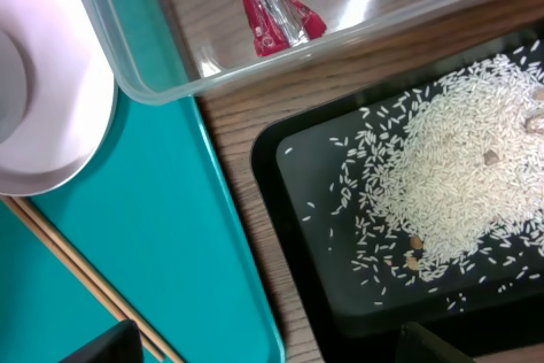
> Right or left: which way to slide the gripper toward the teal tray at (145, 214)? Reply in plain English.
Left, as far as I can tell.
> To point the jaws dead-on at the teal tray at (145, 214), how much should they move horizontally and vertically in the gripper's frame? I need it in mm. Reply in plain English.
It's 101 millimeters left and 62 millimeters down.
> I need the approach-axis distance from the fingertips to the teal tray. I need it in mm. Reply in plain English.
About 201 millimeters along the axis.
